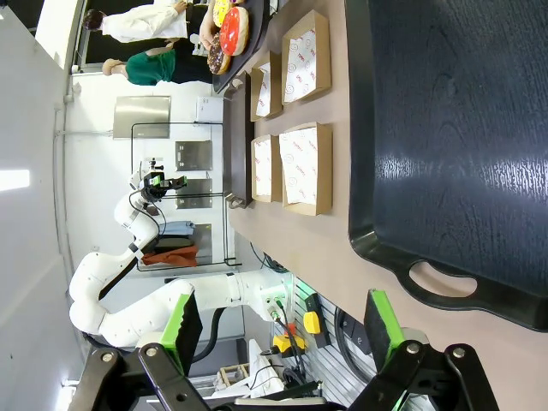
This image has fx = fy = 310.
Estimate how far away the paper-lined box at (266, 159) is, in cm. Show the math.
Physical span ≈ 14.5 cm
Edges: (266, 135), (267, 201)
Span in pixels = √((267 - 266)² + (201 - 135)²) = 66 px
Distance from the camera = focal length × physical span / span in pixels = 310 × 14.5 / 66 = 68.1 cm
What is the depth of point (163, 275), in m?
4.08
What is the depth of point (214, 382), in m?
3.61
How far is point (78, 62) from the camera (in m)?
3.16
